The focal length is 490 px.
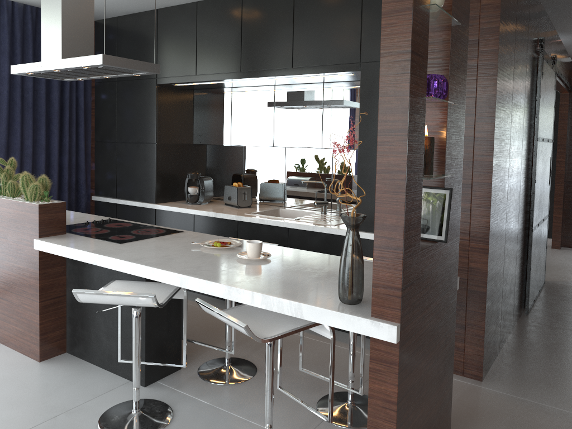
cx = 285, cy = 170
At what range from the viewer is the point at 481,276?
2861 millimetres

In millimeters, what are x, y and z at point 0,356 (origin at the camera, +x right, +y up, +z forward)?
(-1773, -1152, 3062)

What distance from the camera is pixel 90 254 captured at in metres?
2.61

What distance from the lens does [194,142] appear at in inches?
195

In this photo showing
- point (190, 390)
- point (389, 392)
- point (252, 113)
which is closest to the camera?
point (389, 392)

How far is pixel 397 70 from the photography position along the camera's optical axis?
1662mm

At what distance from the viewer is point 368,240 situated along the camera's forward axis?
3403 millimetres

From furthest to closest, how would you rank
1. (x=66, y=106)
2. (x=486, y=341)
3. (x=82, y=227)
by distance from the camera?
1. (x=66, y=106)
2. (x=82, y=227)
3. (x=486, y=341)

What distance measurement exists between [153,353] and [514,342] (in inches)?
97.0

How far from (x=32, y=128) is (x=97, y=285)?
2.32 meters

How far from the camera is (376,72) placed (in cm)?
333

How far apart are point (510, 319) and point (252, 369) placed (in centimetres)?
194

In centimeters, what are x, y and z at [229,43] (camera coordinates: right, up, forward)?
(-46, 103, 403)

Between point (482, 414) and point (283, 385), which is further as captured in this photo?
point (283, 385)

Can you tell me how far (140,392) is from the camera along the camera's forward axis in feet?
8.73

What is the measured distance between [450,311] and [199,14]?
317cm

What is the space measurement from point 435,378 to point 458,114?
1.13 meters

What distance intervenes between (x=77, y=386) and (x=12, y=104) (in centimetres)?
283

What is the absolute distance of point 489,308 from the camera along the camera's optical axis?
294 centimetres

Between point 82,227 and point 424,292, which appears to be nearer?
point 424,292

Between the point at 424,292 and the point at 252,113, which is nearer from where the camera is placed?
the point at 424,292

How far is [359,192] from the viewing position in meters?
3.43

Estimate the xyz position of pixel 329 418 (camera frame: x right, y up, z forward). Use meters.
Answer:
(0.19, -1.05, 2.09)
